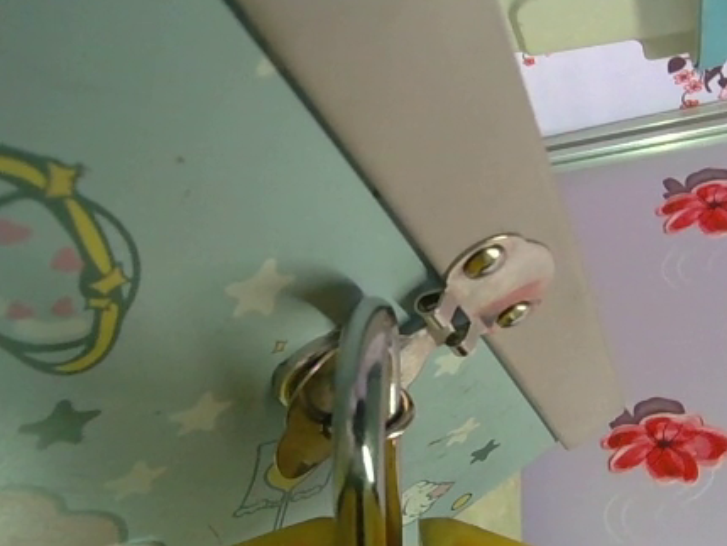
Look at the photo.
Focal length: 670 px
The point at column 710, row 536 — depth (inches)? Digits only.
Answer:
24.0
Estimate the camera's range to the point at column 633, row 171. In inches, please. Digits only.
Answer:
31.3
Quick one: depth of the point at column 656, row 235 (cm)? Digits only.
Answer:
75.2
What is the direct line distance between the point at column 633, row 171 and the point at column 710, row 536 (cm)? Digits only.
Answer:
41.5
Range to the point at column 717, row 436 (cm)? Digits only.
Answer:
64.3
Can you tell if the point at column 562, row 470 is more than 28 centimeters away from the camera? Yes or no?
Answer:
yes
